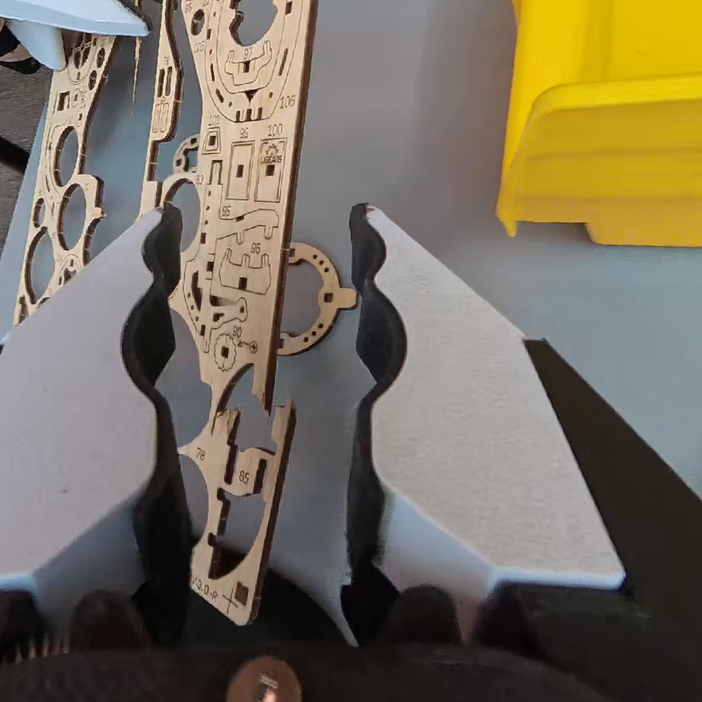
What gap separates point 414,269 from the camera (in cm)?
11.1

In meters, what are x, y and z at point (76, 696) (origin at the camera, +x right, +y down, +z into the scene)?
(-0.023, 0.027, 0.052)

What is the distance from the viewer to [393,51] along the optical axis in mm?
224

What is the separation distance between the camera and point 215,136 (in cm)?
16.2

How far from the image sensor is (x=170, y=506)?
77 millimetres

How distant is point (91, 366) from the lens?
0.282ft

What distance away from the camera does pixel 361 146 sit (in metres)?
0.22

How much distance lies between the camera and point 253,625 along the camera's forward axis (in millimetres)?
198

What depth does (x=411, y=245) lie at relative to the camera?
117 millimetres

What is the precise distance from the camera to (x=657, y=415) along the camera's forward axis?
7.01 inches
